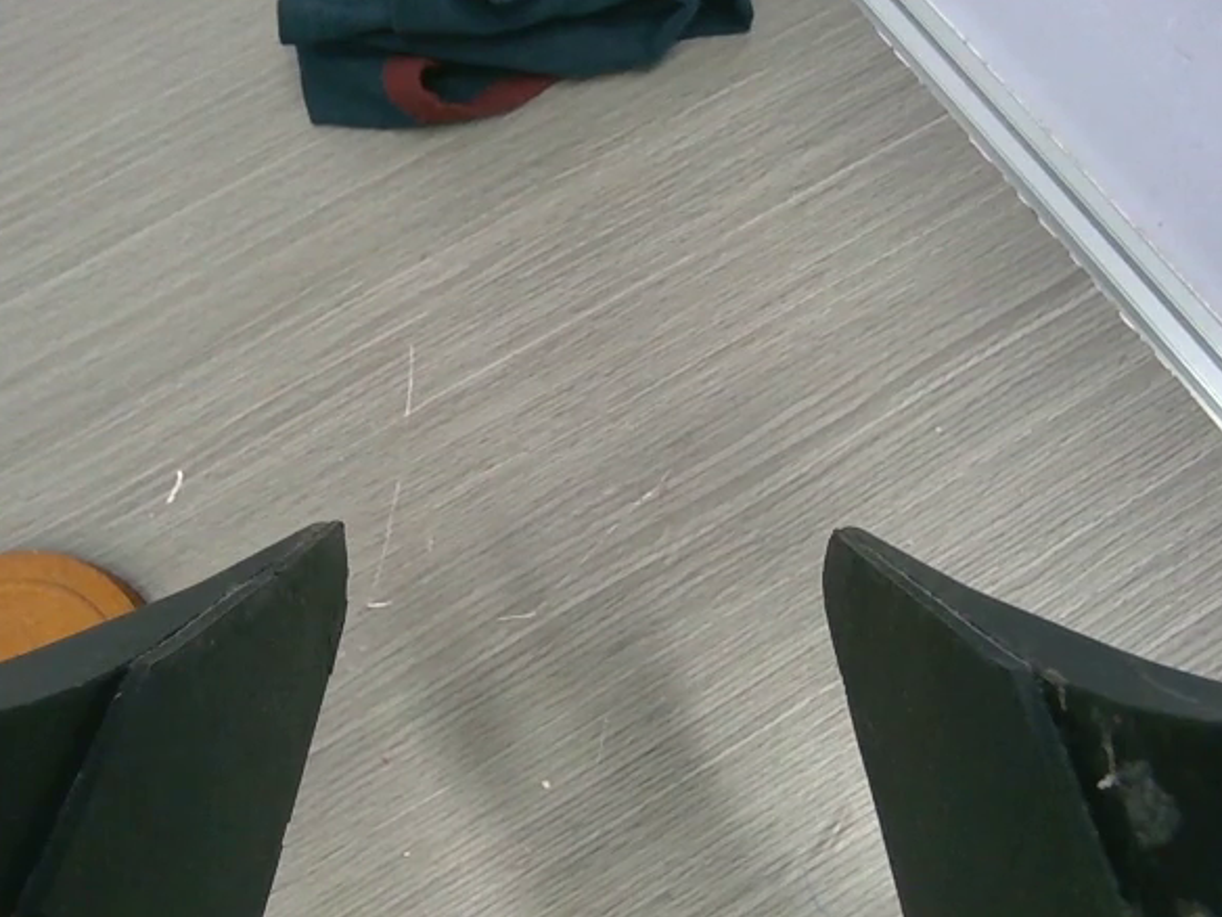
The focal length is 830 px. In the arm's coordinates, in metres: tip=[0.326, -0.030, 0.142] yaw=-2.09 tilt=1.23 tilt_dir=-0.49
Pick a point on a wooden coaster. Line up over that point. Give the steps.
Wooden coaster: at (11, 604)
Where the gripper would land: (618, 636)
Gap right in the image ~ -0.206 m
Gap up in the image ~ 0.011 m
Image right, in the arm's axes = (cos(yaw), sin(yaw)) = (cos(-2.09), sin(-2.09)) = (-0.496, -0.868)
Image up, in the arm's axes = (-sin(yaw), cos(yaw)) = (0.868, -0.496)
Move = gap right * image right + gap up * image up = -0.206 * (-0.496, -0.868) + 0.011 * (0.868, -0.496) = (0.112, 0.173) m
Goal = tip + move = (0.326, -0.030) + (0.112, 0.173) = (0.438, 0.143) m
Length of the move = sqrt(0.112**2 + 0.173**2) = 0.206 m
Lined up already (within 0.02 m)? 0.206 >= 0.02, so no
